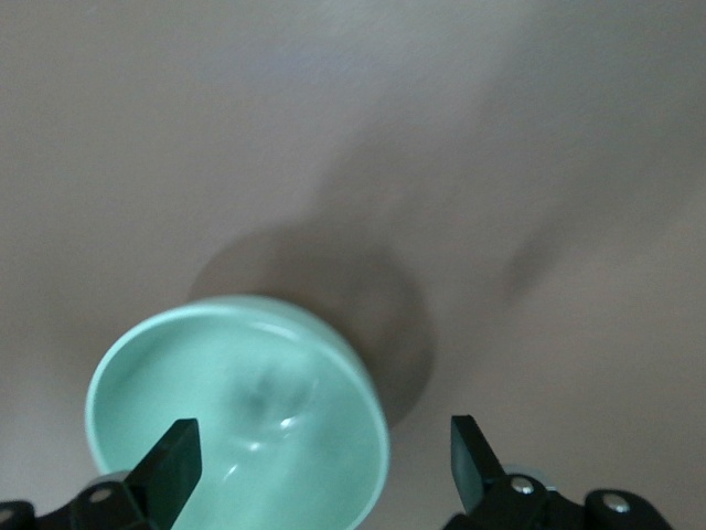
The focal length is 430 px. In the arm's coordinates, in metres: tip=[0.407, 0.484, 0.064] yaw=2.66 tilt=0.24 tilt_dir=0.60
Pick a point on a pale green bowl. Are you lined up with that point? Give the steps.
Pale green bowl: pixel (278, 391)
Spot straight below the gripper: (345, 347)
Gap right in the image ≈ -0.034 m
Gap up in the image ≈ -0.023 m
Image right, in the arm's axes = (cos(yaw), sin(yaw)) = (cos(2.66), sin(2.66)) = (-0.886, 0.463)
Image up, in the arm's axes = (-sin(yaw), cos(yaw)) = (-0.463, -0.886)
Move = gap right · image right + gap up · image up = -0.034 · (-0.886, 0.463) + (-0.023) · (-0.463, -0.886) = (0.041, 0.005) m
Goal = tip + move = (0.407, 0.484) + (0.041, 0.005) = (0.448, 0.489) m
Length of the move = √(0.041² + 0.005²) = 0.041 m
Lined up (within 0.02 m)? 0.041 ≥ 0.02, so no
